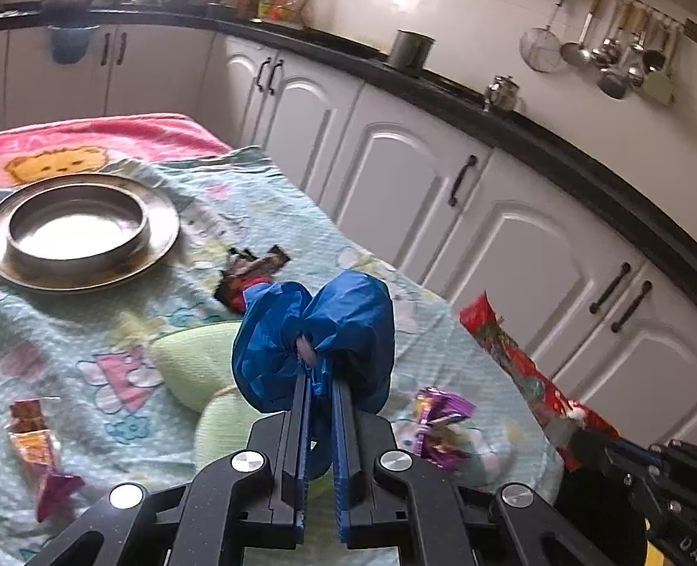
the dark wrapper at 254,266 depth - 311 millimeters
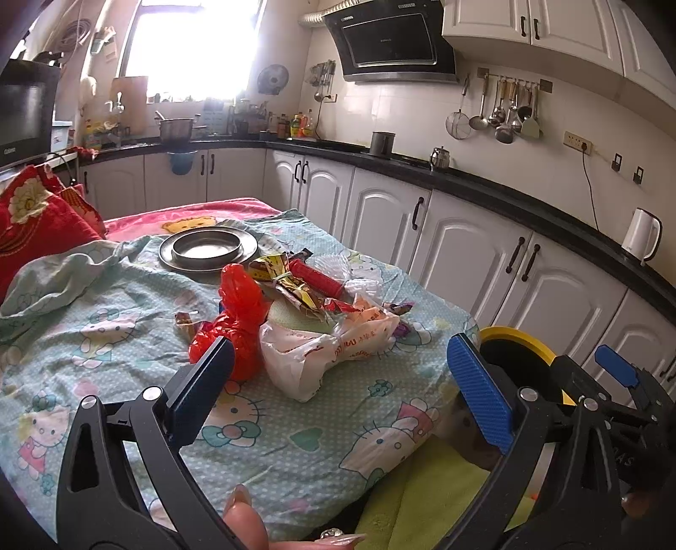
the red tube-shaped packet at 315,277 depth - 405 millimeters
